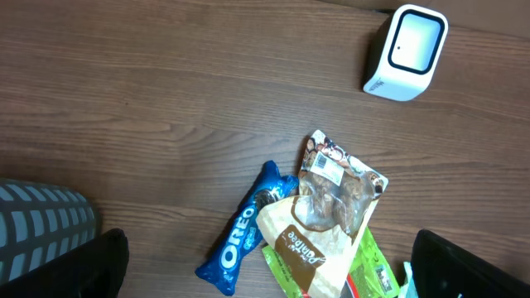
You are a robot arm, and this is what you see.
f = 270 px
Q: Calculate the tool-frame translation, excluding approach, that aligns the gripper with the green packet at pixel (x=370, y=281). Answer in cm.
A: Right: 15.8 centimetres, down: 28.5 centimetres.
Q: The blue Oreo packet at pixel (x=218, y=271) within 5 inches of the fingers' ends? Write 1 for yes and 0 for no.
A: 0
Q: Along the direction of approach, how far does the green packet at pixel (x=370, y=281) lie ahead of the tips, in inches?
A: About 8.1 inches.
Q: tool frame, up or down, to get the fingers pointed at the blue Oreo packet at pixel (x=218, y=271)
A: Down.
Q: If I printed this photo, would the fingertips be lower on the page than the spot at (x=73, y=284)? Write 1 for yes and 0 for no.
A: 0.
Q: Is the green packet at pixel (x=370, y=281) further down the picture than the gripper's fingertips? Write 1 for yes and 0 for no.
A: 1.
